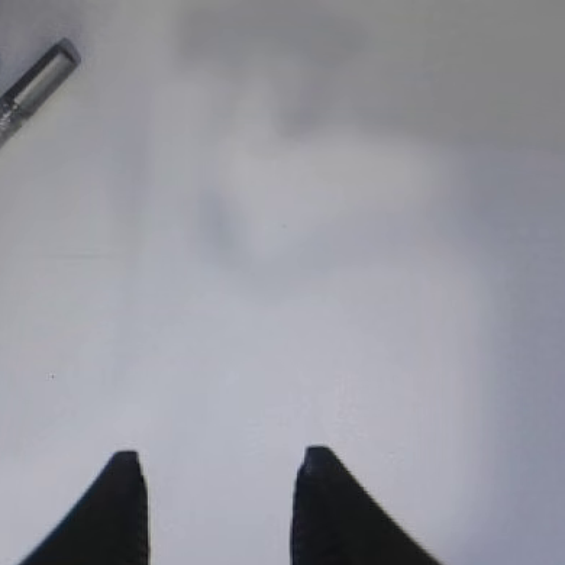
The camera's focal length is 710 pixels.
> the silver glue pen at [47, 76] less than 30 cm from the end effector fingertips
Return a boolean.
true
